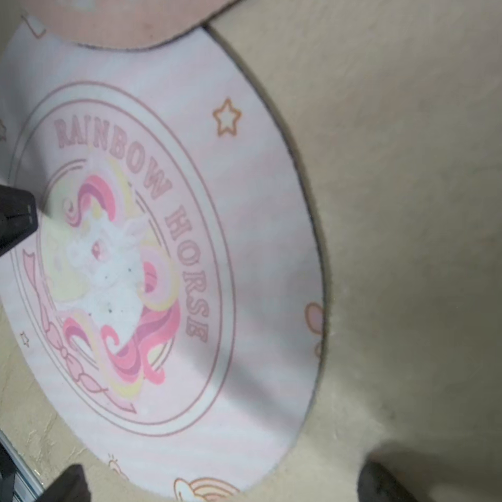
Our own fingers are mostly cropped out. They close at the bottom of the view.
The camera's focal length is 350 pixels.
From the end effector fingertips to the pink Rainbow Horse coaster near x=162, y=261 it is 2.7 inches.
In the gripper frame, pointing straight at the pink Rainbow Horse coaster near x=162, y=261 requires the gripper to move up.
